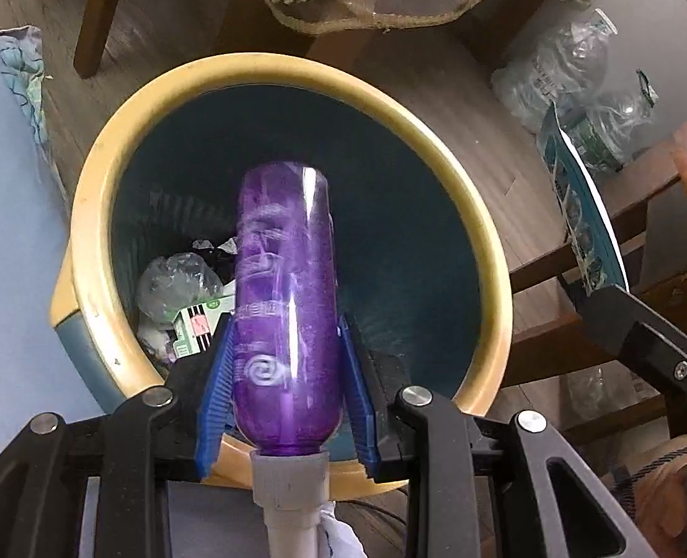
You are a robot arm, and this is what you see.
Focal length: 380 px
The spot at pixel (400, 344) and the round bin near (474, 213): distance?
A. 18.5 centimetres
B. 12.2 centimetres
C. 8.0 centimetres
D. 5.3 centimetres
B
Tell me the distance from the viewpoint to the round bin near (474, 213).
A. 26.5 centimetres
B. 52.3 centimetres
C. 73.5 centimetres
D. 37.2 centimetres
A
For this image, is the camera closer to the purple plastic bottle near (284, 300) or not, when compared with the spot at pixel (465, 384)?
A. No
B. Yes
B
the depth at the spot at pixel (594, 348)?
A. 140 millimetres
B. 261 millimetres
B
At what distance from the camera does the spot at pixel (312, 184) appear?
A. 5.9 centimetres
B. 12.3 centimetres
B
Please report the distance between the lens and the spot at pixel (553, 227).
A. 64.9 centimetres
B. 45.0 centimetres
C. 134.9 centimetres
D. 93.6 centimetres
D
